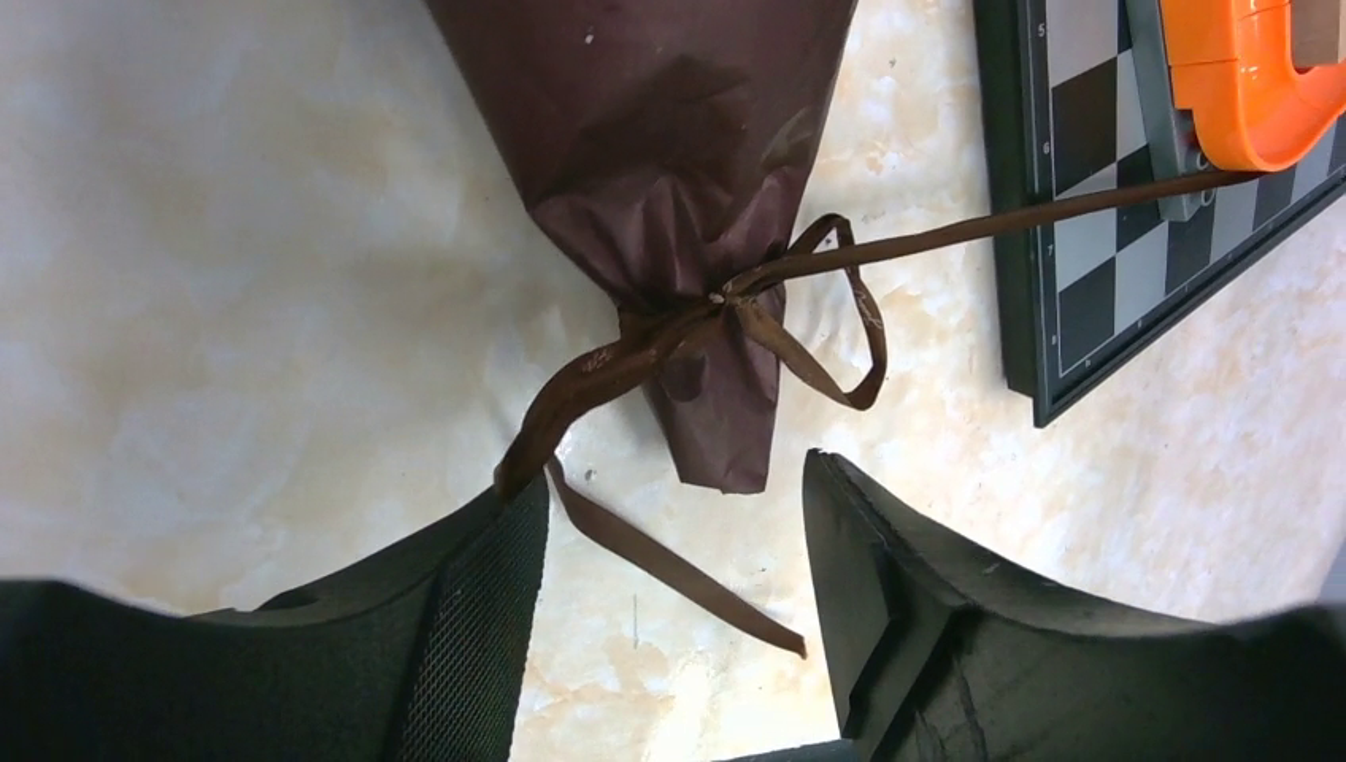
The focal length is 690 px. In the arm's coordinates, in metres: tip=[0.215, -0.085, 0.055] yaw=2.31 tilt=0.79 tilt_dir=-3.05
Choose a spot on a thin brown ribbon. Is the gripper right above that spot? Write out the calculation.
Thin brown ribbon: at (661, 337)
Spot straight below the gripper: (599, 415)
Offset right in the picture ≈ -0.003 m
Offset up in the picture ≈ 0.030 m
Picture right, in the arm's axes = (cos(yaw), sin(yaw)) = (cos(2.31), sin(2.31)) = (-0.674, 0.739)
Picture up, in the arm's axes = (-sin(yaw), cos(yaw)) = (-0.739, -0.674)
Move = offset right · picture right + offset up · picture up = -0.003 · (-0.674, 0.739) + 0.030 · (-0.739, -0.674) = (-0.020, -0.022) m
Goal = tip + move = (0.215, -0.085) + (-0.020, -0.022) = (0.195, -0.107) m
Distance to move = √((-0.020)² + (-0.022)²) = 0.030 m
Lined up (within 0.02 m)? 0.030 ≥ 0.02, so no
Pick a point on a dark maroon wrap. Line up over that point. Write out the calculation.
Dark maroon wrap: at (651, 99)
Spot straight below the gripper: (599, 415)
Offset right in the picture ≈ -0.009 m, ignoring height (the point only appears right of the landing spot because of the viewpoint)
Offset up in the picture ≈ 0.075 m
Picture right, in the arm's axes = (cos(yaw), sin(yaw)) = (cos(2.31), sin(2.31)) = (-0.674, 0.739)
Picture up, in the arm's axes = (-sin(yaw), cos(yaw)) = (-0.739, -0.674)
Move = offset right · picture right + offset up · picture up = -0.009 · (-0.674, 0.739) + 0.075 · (-0.739, -0.674) = (-0.049, -0.057) m
Goal = tip + move = (0.215, -0.085) + (-0.049, -0.057) = (0.166, -0.142) m
Distance to move = √((-0.049)² + (-0.057)²) = 0.075 m
Lined up already (within 0.02 m)? 0.075 ≥ 0.02, so no
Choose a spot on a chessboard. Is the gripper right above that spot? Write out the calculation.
Chessboard: at (1105, 277)
Spot straight below the gripper: (599, 415)
Offset right in the picture ≈ 0.199 m
Offset up in the picture ≈ 0.030 m
Picture right, in the arm's axes = (cos(yaw), sin(yaw)) = (cos(2.31), sin(2.31)) = (-0.674, 0.739)
Picture up, in the arm's axes = (-sin(yaw), cos(yaw)) = (-0.739, -0.674)
Move = offset right · picture right + offset up · picture up = 0.199 · (-0.674, 0.739) + 0.030 · (-0.739, -0.674) = (-0.156, 0.127) m
Goal = tip + move = (0.215, -0.085) + (-0.156, 0.127) = (0.059, 0.042) m
Distance to move = √((-0.156)² + 0.127²) = 0.201 m
Lined up (within 0.02 m)? 0.201 ≥ 0.02, so no
